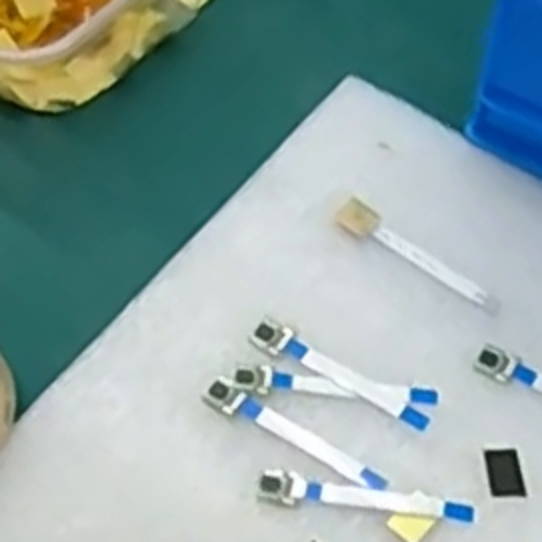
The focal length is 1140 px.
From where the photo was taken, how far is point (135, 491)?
324 millimetres

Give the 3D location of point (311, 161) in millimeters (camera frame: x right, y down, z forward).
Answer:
(14, -37, 388)

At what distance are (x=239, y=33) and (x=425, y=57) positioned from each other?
2.80 inches

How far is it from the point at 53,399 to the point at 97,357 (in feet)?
0.06

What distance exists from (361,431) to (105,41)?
0.599 feet

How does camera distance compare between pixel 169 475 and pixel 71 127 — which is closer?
pixel 169 475

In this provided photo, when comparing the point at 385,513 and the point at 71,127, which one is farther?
the point at 71,127

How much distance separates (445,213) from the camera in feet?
1.23

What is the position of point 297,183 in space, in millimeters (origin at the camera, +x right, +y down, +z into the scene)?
(9, -29, 383)

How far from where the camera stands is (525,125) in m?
0.38

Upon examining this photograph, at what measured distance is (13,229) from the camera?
0.40m

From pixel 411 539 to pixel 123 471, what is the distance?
0.08 m

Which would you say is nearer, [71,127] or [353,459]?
[353,459]

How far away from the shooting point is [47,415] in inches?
13.34

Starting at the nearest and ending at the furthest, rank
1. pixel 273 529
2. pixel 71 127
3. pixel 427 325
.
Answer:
1. pixel 273 529
2. pixel 427 325
3. pixel 71 127

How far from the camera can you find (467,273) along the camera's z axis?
1.191 ft

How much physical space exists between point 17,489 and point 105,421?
0.03 metres

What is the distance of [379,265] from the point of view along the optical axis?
36.6 cm

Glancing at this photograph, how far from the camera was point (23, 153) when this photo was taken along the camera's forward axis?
16.32 inches

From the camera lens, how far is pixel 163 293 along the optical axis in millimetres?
362

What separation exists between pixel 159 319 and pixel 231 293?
0.02m

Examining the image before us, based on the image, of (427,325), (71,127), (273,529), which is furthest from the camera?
(71,127)

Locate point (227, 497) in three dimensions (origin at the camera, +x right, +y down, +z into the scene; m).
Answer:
(-0.012, 0.064, 0.321)
